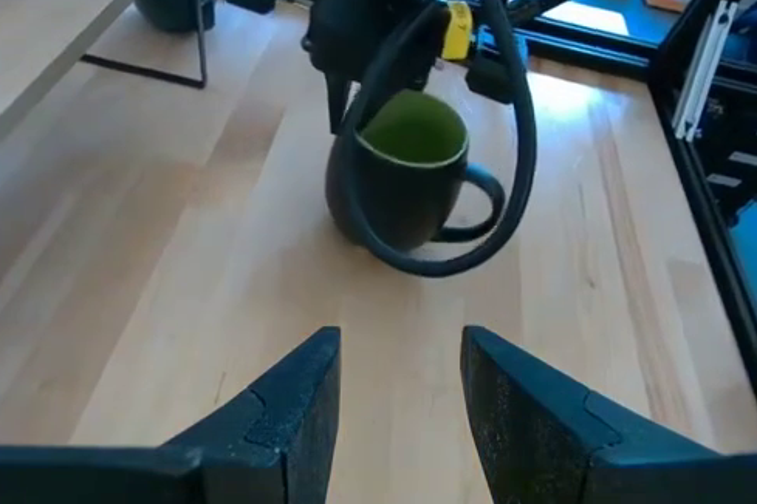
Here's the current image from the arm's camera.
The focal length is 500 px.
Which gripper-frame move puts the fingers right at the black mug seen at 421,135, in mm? right by 39 / up by 14 / forward by 280
